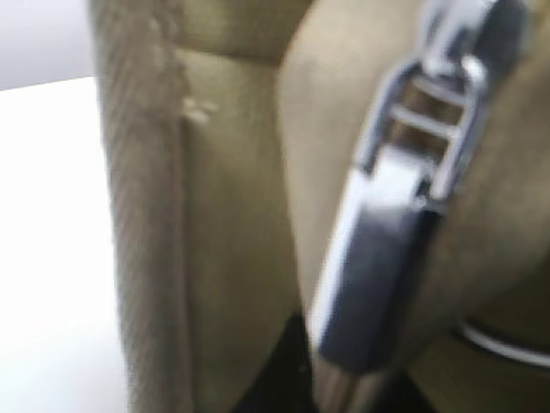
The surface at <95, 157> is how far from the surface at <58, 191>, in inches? I'd say 1.4 in.
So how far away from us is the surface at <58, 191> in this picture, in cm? Roughly 29.1 cm from the viewpoint.
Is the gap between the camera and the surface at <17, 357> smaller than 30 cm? yes
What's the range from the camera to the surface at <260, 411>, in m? 0.085 m or so.
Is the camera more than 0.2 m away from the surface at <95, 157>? yes
